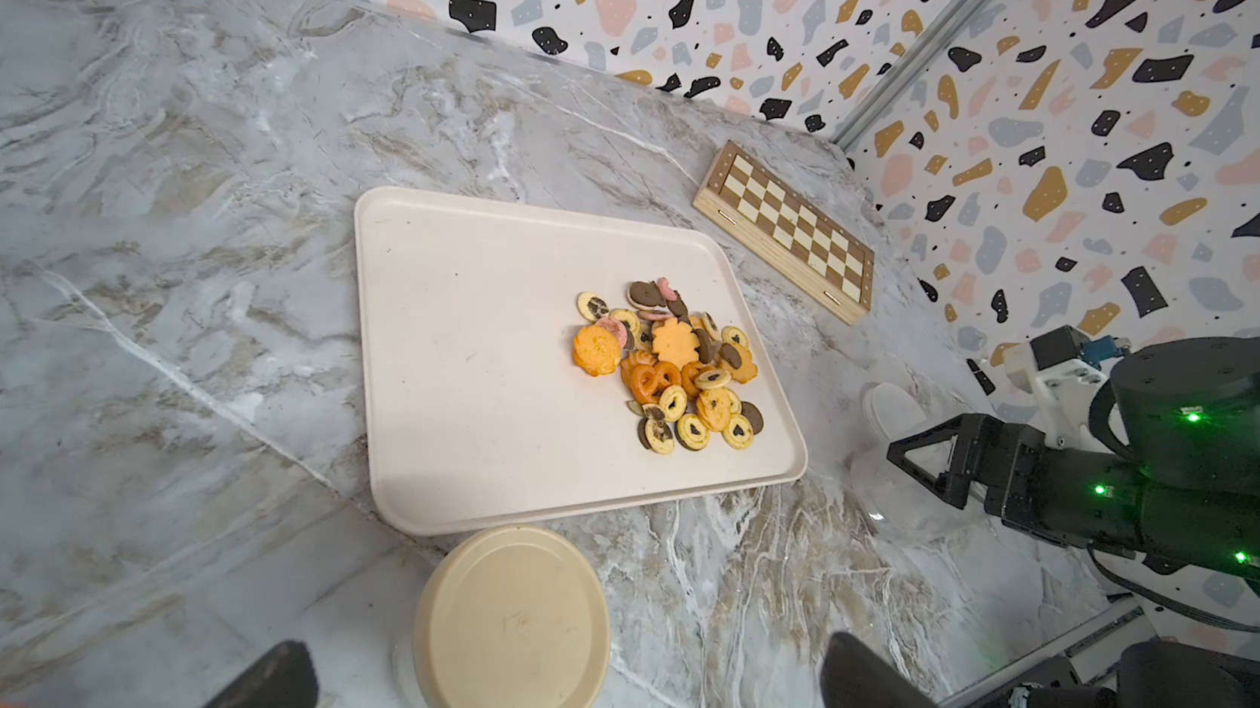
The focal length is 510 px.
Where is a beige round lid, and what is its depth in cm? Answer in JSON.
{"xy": [511, 628], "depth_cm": 20.4}
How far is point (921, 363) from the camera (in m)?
0.638
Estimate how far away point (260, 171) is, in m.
0.379
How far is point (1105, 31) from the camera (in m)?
0.610
